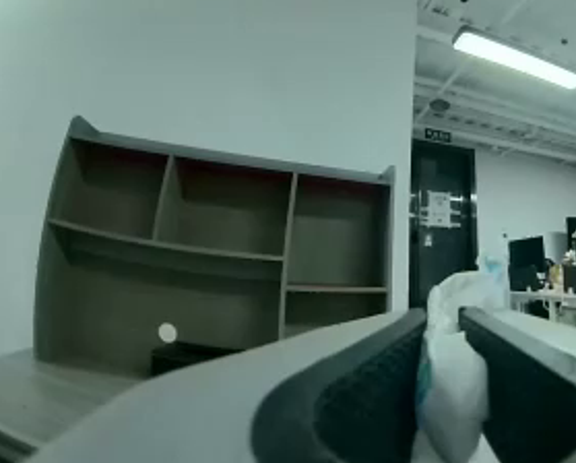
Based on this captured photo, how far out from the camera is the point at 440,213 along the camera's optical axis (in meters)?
3.495

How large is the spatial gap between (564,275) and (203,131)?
9.200ft

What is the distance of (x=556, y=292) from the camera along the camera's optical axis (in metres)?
2.072

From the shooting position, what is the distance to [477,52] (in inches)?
58.39

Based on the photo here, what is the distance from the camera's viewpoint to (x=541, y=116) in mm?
2429

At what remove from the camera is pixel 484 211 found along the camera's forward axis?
3399 millimetres

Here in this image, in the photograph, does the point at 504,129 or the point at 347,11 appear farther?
the point at 504,129

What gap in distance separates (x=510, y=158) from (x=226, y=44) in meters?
4.076

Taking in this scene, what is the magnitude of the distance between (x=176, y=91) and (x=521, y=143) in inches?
158.72

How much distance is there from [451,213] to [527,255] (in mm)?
1115

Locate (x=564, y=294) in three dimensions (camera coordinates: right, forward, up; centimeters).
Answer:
(217.7, 192.6, -67.2)

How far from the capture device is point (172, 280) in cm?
89.6

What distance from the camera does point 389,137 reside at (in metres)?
0.931

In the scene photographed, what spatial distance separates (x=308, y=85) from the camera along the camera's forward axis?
0.947 metres

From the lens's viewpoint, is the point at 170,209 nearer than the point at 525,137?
Yes

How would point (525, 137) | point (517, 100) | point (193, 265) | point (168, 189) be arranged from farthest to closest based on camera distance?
point (525, 137), point (517, 100), point (193, 265), point (168, 189)

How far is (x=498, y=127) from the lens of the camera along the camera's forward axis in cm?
313.2

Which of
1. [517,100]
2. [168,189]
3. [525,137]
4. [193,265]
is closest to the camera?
[168,189]

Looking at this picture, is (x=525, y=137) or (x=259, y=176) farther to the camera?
(x=525, y=137)

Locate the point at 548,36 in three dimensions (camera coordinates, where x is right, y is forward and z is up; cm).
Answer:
(189.1, 149.8, 150.7)

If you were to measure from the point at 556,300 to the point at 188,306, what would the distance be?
2.778 m

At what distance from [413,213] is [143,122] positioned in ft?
10.500

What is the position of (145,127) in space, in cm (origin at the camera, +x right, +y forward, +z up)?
(-43.1, 93.6, 27.9)
